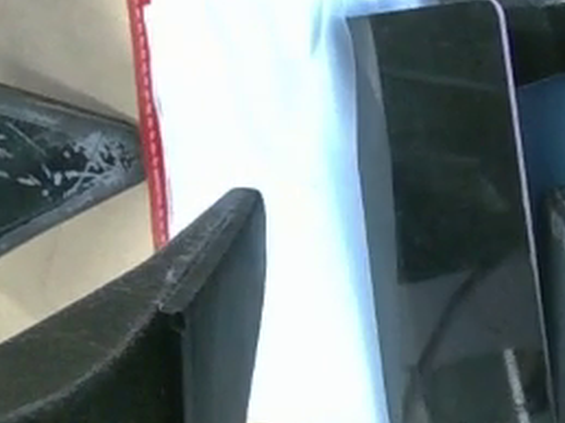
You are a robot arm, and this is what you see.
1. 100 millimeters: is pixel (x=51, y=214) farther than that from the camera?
yes
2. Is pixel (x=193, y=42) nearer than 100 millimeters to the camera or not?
no
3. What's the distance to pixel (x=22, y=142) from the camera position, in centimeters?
21.5
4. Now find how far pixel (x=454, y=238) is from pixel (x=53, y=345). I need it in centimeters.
7.3
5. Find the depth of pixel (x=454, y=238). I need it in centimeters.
14.6
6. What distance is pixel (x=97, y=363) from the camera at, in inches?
3.3
